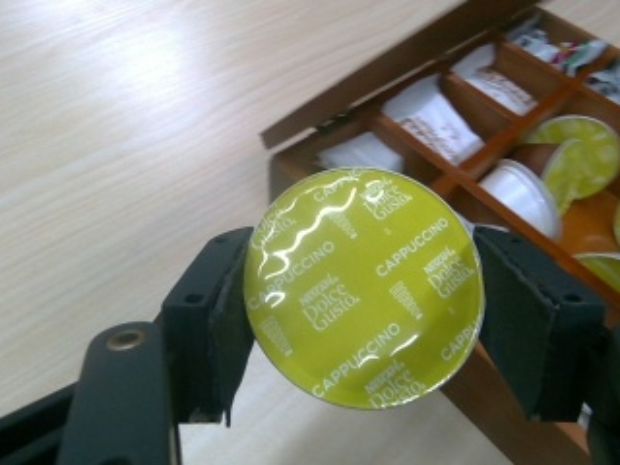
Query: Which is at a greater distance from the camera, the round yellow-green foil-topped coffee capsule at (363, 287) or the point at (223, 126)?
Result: I'd go with the point at (223, 126).
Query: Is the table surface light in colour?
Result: Yes, it is
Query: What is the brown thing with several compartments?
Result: A wooden box
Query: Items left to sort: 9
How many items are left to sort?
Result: 9 items
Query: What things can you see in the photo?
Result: Coffee capsules, a divided wooden box, small packets, a gripper, a table
